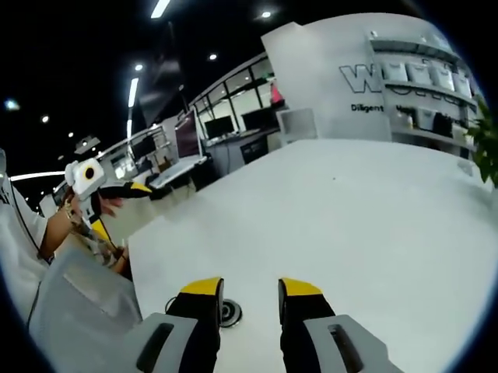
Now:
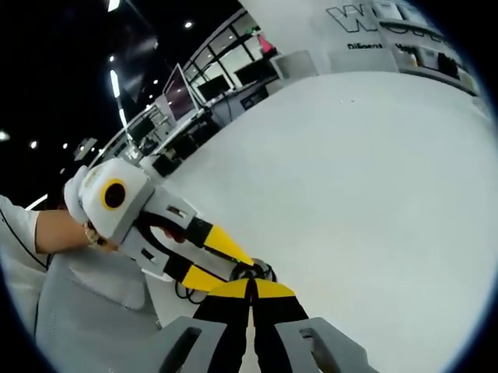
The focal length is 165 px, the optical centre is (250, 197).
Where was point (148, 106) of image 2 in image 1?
[154, 125]
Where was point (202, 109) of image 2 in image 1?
[205, 157]
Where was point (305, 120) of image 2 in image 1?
[289, 192]
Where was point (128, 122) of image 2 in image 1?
[133, 135]
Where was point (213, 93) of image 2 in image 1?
[217, 131]
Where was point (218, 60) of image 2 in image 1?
[229, 98]
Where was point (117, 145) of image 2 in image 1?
[116, 153]
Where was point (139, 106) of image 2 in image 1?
[147, 123]
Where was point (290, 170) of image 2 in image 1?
[265, 239]
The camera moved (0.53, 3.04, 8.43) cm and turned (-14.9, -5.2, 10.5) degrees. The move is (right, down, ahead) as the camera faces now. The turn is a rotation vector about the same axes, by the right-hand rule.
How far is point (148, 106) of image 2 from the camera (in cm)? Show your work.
In image 1: (154, 125)
Lens distortion: too large to triangulate
Depth ≈ 389.0 cm
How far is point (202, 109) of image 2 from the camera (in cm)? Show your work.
In image 1: (205, 157)
Lens distortion: too large to triangulate
Depth ≈ 57.4 cm
